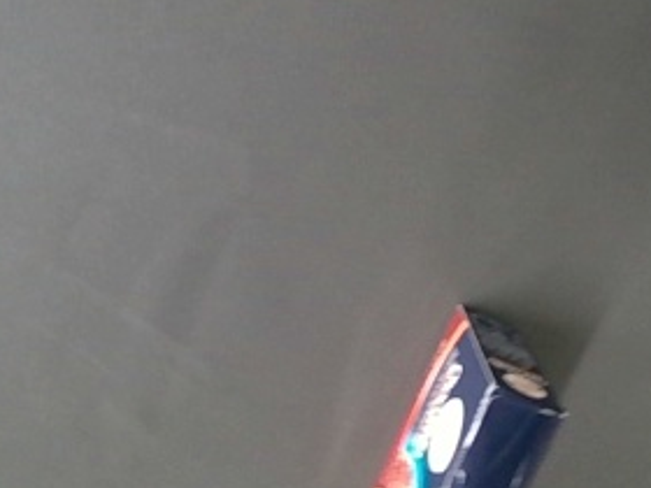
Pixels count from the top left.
In the depth comparison of the spot at <147, 47> and the spot at <370, 477>, the closer one is the spot at <147, 47>.
The Euclidean distance from the spot at <419, 393> to the spot at <370, 477> measures 67 millimeters.
The estimated distance from the spot at <396, 29> to the spot at <147, 47> is 139 millimeters.
The straight-line distance between the spot at <426, 52> and the spot at <410, 94> is 26 millimeters.
The spot at <419, 393> is at a depth of 574 millimeters.
The camera is separated from the spot at <419, 119> by 525 millimeters.
